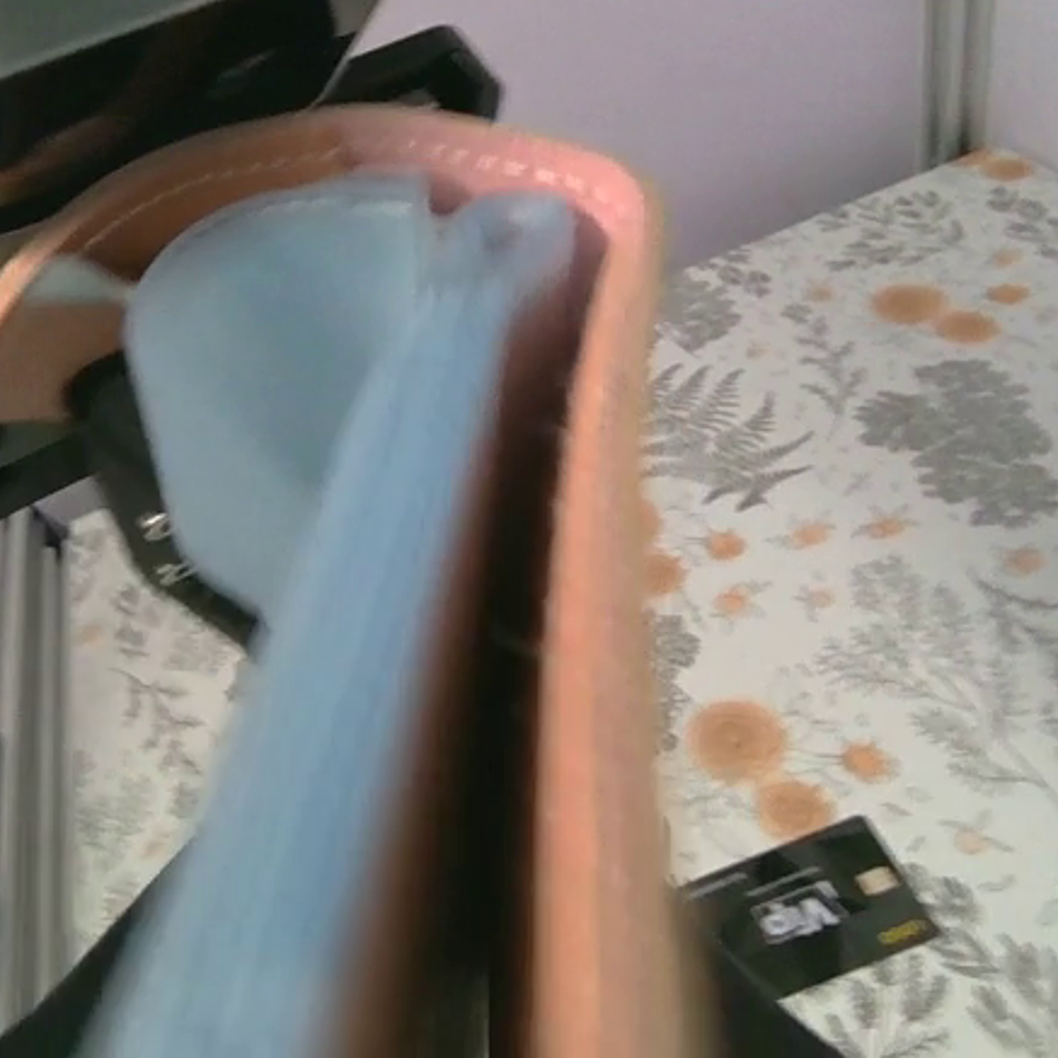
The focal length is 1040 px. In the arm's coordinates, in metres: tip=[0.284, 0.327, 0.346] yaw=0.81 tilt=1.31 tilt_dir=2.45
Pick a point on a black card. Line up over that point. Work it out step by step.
Black card: at (809, 911)
Spot straight below the gripper: below the image
Error right in the image: about 0.031 m
Error up in the image: about -0.016 m (measured parallel to the ground, though from here the point appears above the landing spot)
Image right, in the arm's axes = (cos(yaw), sin(yaw)) = (cos(0.81), sin(0.81)) = (0.689, 0.724)
Image up, in the arm's axes = (-sin(yaw), cos(yaw)) = (-0.724, 0.689)
Move = error right * image right + error up * image up = 0.031 * (0.689, 0.724) + (-0.016) * (-0.724, 0.689) = (0.033, 0.011) m
New position = tip + move = (0.284, 0.327) + (0.033, 0.011) = (0.317, 0.338) m
Distance to move = sqrt(0.033^2 + 0.011^2) = 0.035 m
Already lined up (within 0.02 m)? 0.035 >= 0.02, so no
